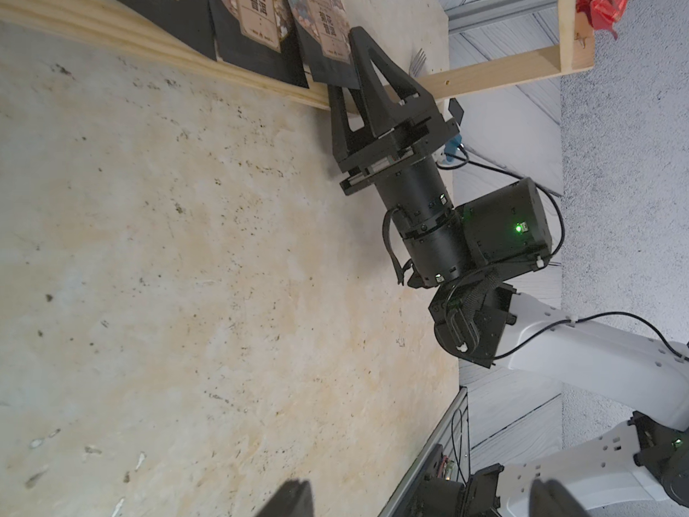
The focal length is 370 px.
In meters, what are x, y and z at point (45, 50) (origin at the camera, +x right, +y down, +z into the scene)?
(-0.125, -0.083, 0.191)

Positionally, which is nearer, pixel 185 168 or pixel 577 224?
pixel 185 168

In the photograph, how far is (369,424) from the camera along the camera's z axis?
0.42 m

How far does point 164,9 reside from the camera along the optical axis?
0.21 metres

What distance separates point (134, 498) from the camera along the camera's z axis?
210mm

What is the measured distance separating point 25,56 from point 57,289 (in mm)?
91

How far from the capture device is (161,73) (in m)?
0.23

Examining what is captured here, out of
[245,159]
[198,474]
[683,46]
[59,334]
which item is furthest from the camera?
[683,46]

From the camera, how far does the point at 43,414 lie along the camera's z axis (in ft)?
0.60

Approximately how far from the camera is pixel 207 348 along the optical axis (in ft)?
0.82

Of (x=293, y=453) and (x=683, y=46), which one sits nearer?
(x=293, y=453)

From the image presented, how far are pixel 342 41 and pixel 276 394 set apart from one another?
0.27 metres

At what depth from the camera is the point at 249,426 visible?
0.28 metres

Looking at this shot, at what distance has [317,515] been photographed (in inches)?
13.12

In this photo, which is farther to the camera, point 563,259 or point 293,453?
point 563,259

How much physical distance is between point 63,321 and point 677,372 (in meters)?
0.42

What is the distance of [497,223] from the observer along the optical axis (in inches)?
11.15

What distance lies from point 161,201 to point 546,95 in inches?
27.98

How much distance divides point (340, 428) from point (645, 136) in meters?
0.68

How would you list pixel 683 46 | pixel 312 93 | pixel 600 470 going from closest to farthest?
pixel 312 93 → pixel 600 470 → pixel 683 46

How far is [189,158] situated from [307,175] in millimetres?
113

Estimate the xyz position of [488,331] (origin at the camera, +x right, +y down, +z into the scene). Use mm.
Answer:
(138, 65, 326)

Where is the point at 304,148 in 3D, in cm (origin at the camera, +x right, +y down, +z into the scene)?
(-3.0, -8.8, 33.7)
